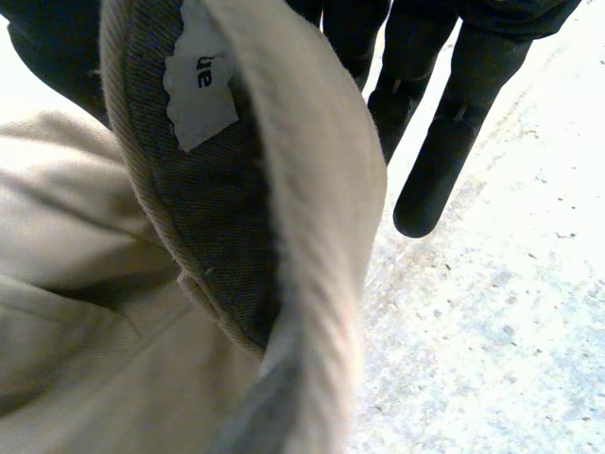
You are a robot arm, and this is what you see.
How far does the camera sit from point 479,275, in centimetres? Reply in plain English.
From where the picture was taken, point 479,275 is about 60.1 centimetres away.
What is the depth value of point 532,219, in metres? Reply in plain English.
The distance between the lens and point 532,219 is 0.585 metres.
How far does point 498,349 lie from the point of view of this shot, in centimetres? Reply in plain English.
Looking through the camera, point 498,349 is about 56.7 centimetres away.
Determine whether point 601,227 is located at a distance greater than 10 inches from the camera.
yep
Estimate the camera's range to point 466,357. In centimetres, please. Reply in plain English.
In camera coordinates, point 466,357 has a depth of 58.3 centimetres.
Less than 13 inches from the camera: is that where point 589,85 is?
nope
